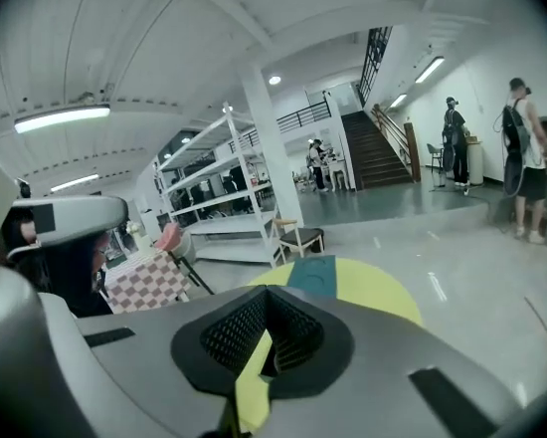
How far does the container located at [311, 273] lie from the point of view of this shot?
Around 46.1cm.
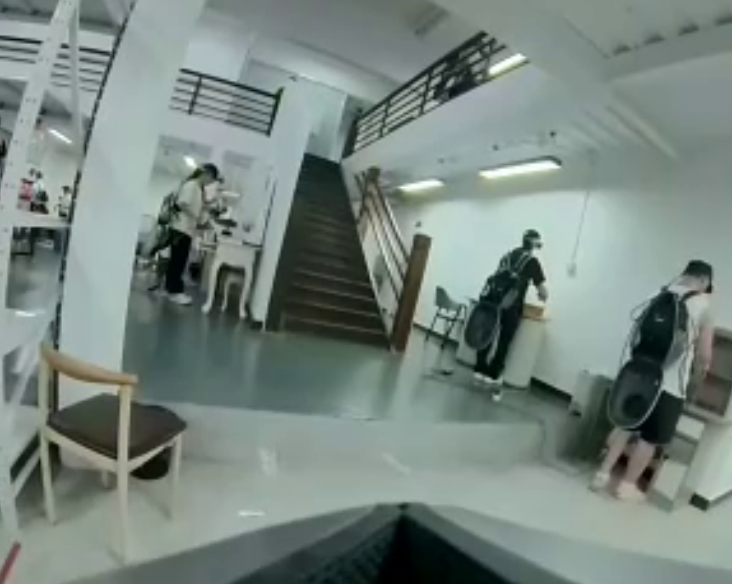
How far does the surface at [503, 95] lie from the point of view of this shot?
Around 301.0cm.
